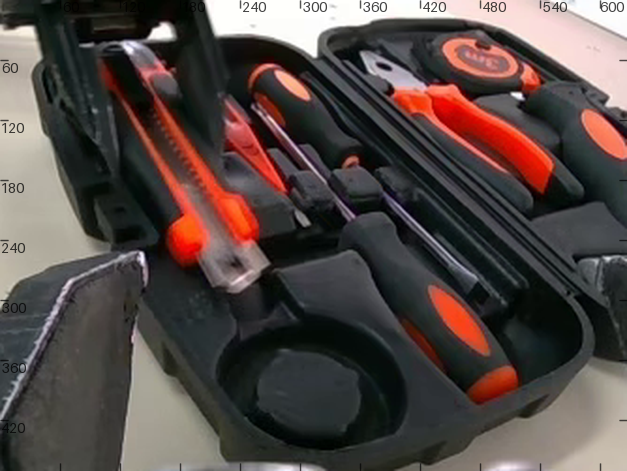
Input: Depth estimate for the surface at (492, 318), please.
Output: around 26.7 cm
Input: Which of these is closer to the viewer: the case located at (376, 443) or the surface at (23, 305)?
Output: the surface at (23, 305)
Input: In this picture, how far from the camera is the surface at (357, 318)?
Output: around 24.5 cm
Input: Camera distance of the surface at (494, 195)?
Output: around 30.6 cm
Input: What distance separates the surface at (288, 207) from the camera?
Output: around 28.6 cm
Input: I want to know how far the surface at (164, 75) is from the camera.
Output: around 30.3 cm
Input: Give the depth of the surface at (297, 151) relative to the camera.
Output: around 31.8 cm
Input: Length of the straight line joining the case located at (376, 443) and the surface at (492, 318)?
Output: around 8.4 cm
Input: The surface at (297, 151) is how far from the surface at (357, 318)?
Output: around 9.9 cm
